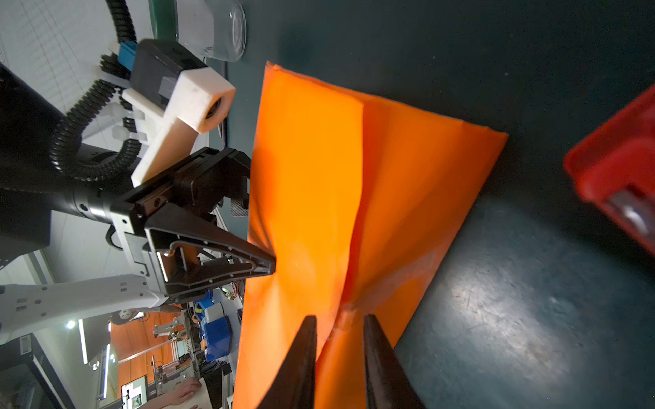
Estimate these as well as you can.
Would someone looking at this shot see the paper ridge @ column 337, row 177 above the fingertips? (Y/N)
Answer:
Y
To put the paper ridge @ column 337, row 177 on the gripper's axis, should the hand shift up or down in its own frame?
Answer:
up
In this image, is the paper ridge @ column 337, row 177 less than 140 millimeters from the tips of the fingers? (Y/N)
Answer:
Y
